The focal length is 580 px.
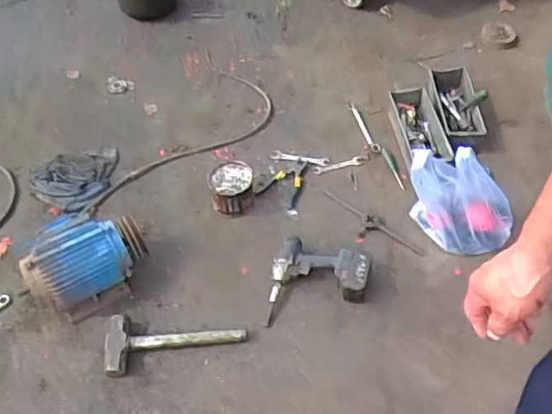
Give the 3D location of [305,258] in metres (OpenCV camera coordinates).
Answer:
(0.079, 0.139, 1.560)

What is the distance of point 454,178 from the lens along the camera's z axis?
1519 millimetres

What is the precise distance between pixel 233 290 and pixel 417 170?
0.584 meters

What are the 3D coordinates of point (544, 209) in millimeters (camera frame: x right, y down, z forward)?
(239, 3, 508)

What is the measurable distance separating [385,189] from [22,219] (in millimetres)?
1120

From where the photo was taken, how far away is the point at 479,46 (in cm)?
229.0

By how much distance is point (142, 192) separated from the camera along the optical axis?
186.7cm

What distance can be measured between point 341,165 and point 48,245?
889mm

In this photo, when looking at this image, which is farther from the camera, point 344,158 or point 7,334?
point 344,158

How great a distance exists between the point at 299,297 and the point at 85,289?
55.4cm

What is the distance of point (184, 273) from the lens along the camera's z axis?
161.4 cm

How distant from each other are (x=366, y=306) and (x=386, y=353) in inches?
5.44

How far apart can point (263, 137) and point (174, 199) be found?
1.295ft

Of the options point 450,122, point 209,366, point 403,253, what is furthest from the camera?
point 450,122

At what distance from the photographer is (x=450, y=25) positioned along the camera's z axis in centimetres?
260.8

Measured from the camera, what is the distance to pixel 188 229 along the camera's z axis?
1819 millimetres

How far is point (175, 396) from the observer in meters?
1.396

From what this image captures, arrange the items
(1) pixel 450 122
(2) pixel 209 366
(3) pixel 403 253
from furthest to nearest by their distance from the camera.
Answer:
(1) pixel 450 122 > (3) pixel 403 253 > (2) pixel 209 366

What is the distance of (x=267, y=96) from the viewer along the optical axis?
7.363 ft

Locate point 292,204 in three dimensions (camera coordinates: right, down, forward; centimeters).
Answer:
(5.0, -0.6, 178.5)

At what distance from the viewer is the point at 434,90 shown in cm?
198.9

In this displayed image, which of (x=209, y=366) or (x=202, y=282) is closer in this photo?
(x=209, y=366)

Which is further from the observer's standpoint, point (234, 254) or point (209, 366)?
point (234, 254)
